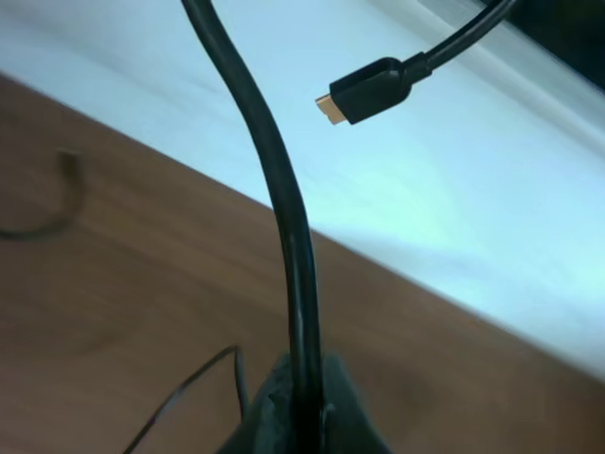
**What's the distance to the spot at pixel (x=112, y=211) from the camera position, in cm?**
55.6

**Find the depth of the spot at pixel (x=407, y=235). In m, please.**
0.635

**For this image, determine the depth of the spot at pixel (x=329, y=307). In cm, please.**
62.7

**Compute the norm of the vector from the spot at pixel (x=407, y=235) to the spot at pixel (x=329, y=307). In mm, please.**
165

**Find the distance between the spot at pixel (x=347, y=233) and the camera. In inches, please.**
26.4

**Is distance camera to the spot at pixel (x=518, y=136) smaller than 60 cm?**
yes

